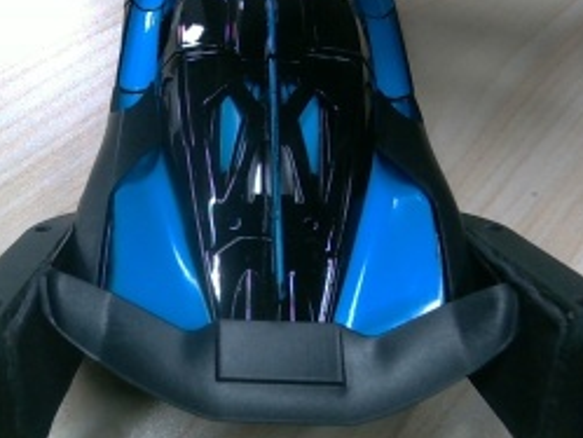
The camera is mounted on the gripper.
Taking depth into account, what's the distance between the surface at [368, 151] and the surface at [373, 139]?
About 0.003 metres apart.

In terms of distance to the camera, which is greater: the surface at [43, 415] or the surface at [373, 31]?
The surface at [373, 31].

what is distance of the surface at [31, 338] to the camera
About 0.062 metres from the camera.

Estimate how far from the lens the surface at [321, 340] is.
Estimated at 0.066 metres.

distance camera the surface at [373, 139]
Estimated at 0.086 metres.

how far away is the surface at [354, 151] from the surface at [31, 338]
~0.055 metres

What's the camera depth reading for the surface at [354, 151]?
About 0.084 metres from the camera.

